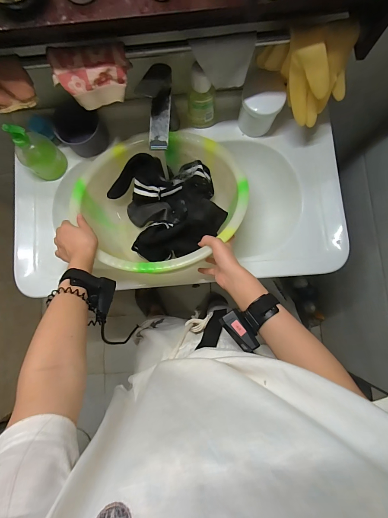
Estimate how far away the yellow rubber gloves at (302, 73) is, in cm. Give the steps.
Edge pixels: (282, 77), (359, 25)
True size ≈ 17.4 cm
Size in the image = sqrt((359 - 282)^2 + (77 - 25)^2) = 93 px
Focal length ≈ 260 px
Depth = focal length * true size / size in the image = 260 * 17.4 / 93 = 48.6 cm
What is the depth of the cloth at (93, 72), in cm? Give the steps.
Edge pixels: (50, 65), (130, 65)
True size ≈ 14.1 cm
Size in the image = 130 - 50 = 80 px
Depth = focal length * true size / size in the image = 260 * 14.1 / 80 = 45.8 cm
